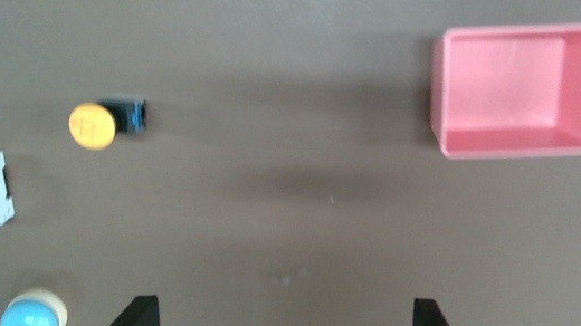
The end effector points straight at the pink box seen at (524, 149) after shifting 198 millimetres to the right and 36 millimetres up.
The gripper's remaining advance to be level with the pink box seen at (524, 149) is 229 millimetres.
